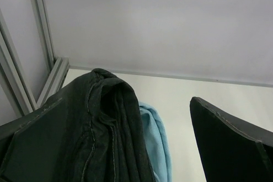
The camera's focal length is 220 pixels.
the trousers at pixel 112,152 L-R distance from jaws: 0.7 inches left
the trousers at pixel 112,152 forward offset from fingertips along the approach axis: 0.5 inches
